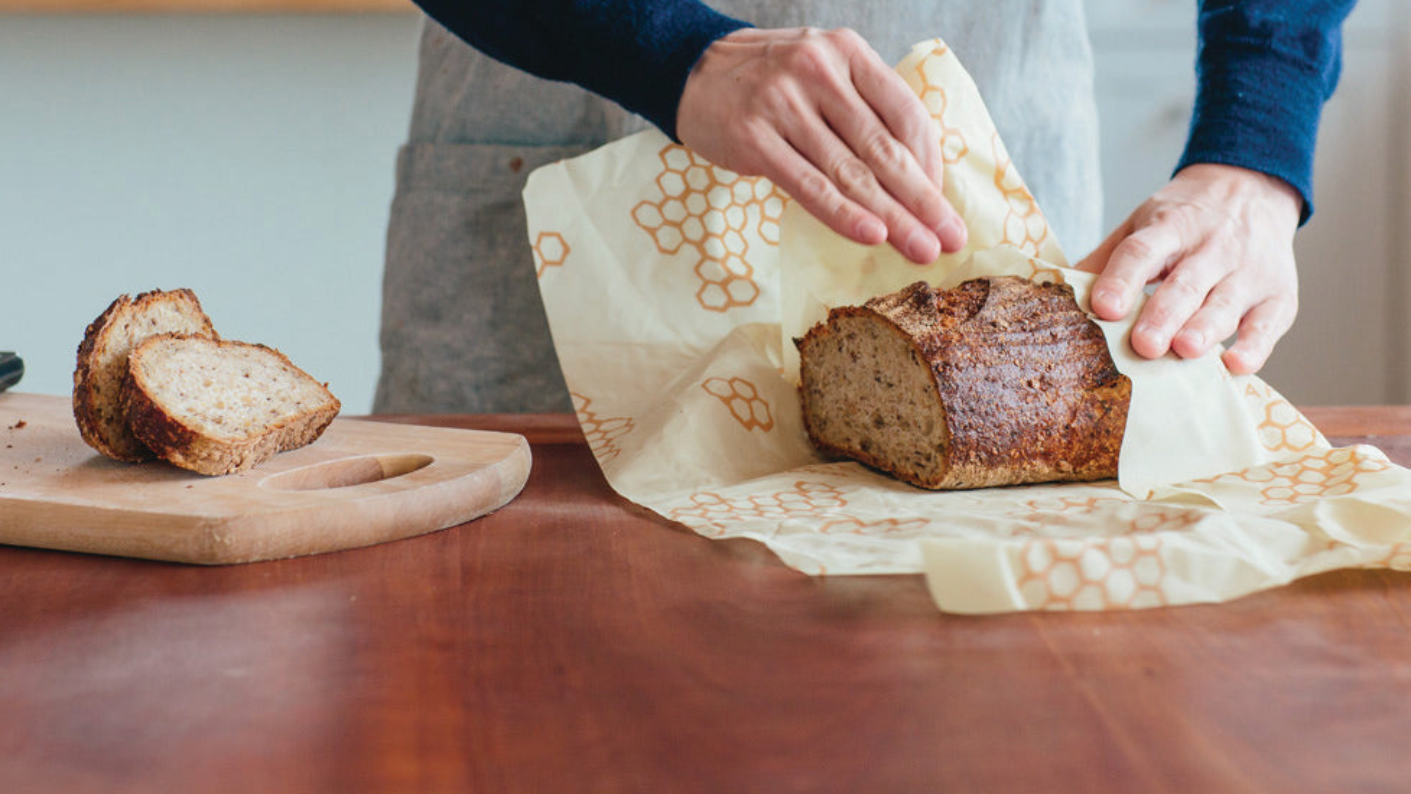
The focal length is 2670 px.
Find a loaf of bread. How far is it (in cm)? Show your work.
Location: (966, 387)
Endpoints: (803, 374), (1128, 397)
Span in the image = sqrt((1128 - 803)^2 + (397 - 374)^2) = 326 px
Physical span: about 16.0 cm
Depth = focal length * physical span / span in the image = 2670 * 16.0 / 326 = 131.0 cm
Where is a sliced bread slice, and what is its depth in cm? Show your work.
Location: (221, 402)
Endpoints: (123, 389), (335, 415)
Span in the image = sqrt((335 - 123)^2 + (415 - 389)^2) = 214 px
Physical span: about 10.3 cm
Depth = focal length * physical span / span in the image = 2670 * 10.3 / 214 = 128.5 cm
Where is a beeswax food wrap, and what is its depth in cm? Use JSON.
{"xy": [743, 448], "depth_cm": 134.7}
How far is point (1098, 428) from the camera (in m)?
1.30
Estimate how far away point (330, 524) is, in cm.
119.5
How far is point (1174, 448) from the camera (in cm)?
128.4
